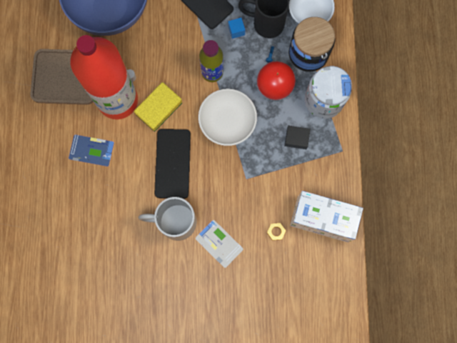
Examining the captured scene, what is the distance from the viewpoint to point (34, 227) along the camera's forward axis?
1306 mm

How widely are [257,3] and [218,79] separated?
7.01 inches

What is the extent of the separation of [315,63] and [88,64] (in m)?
0.48

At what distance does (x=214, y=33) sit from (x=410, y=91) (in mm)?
1124

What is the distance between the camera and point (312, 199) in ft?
4.07

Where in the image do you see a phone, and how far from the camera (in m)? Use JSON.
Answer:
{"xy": [172, 163], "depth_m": 1.323}

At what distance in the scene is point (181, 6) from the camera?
139.5 centimetres

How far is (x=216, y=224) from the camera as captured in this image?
4.290ft

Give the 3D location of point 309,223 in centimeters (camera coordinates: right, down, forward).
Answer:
(15.6, 9.9, 123.1)

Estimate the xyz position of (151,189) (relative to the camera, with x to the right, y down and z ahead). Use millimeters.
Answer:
(-160, 38, 1321)

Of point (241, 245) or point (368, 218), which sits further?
point (368, 218)

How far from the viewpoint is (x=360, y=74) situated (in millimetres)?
2288

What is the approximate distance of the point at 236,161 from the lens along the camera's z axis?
1333mm

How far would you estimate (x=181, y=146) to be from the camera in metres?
1.33

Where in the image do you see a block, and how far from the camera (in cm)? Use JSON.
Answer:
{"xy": [236, 28], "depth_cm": 135.2}

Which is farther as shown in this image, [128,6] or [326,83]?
[128,6]

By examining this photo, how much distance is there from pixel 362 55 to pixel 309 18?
1.07 m

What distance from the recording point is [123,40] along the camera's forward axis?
4.531 ft

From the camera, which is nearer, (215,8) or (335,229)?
(335,229)
